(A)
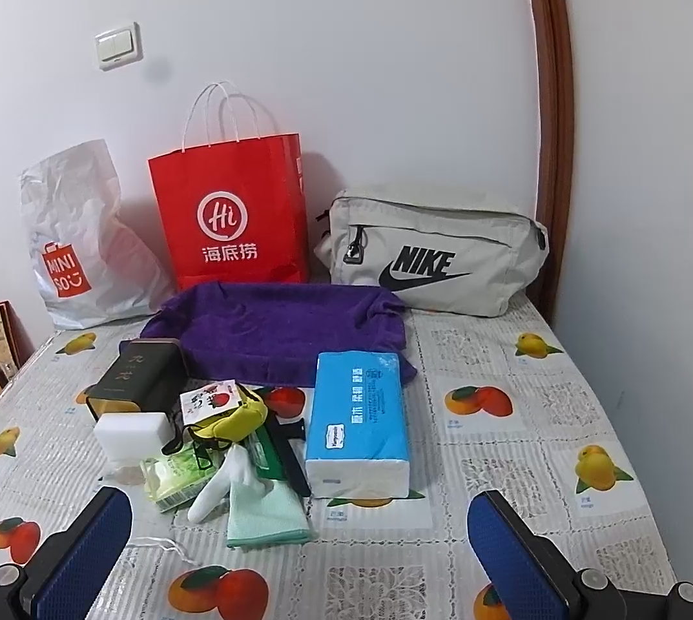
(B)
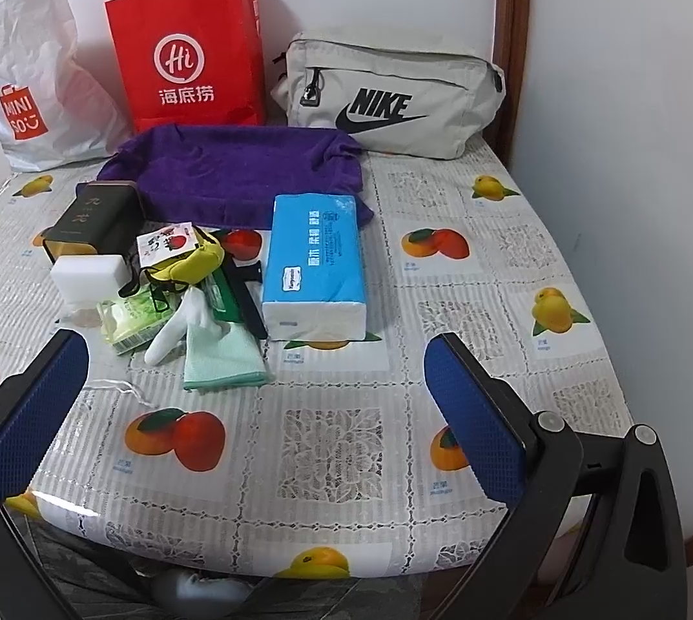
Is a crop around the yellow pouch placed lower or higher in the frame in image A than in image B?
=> Lower.
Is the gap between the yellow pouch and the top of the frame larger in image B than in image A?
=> No.
